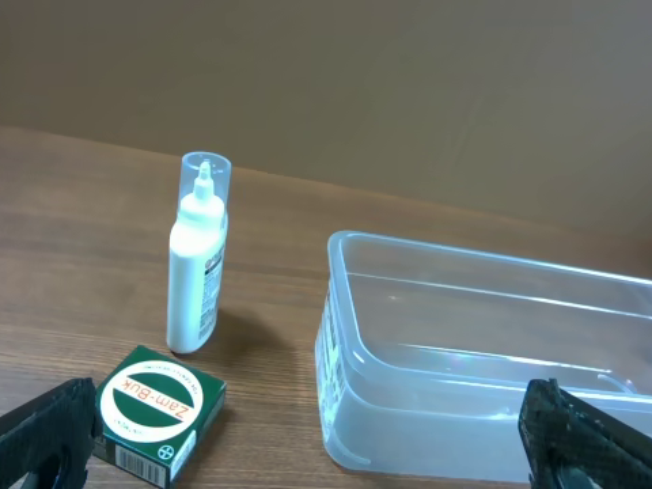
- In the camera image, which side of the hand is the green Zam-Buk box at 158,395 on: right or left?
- Left.
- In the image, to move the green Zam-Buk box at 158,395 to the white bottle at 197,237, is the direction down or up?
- Up.
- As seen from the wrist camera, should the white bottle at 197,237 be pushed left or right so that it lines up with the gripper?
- Right.
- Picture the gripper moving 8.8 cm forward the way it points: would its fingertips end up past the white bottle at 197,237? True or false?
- False.
